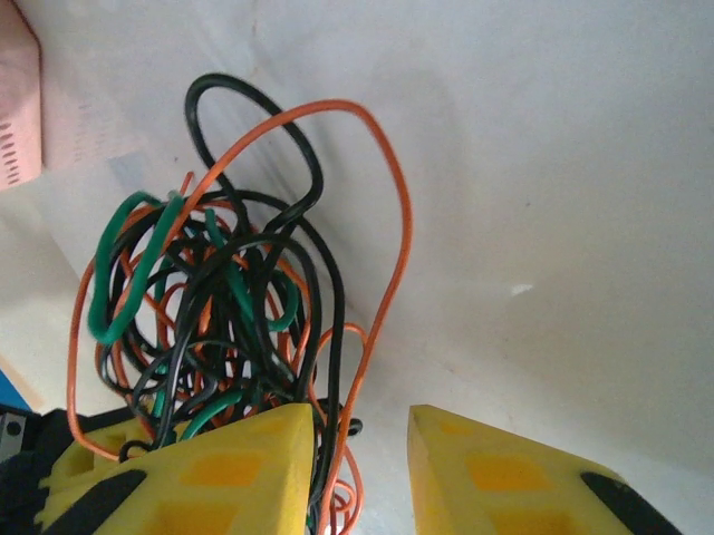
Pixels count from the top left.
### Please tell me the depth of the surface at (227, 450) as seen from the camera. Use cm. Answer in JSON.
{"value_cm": 7.1}

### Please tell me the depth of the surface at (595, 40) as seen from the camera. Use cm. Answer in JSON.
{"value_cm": 5.4}

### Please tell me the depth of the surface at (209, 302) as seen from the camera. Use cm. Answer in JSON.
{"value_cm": 11.1}

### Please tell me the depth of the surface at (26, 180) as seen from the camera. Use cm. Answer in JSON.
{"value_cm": 34.1}

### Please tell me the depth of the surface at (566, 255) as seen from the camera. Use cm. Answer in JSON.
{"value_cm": 7.1}

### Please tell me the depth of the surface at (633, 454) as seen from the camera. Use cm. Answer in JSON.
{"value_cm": 8.1}

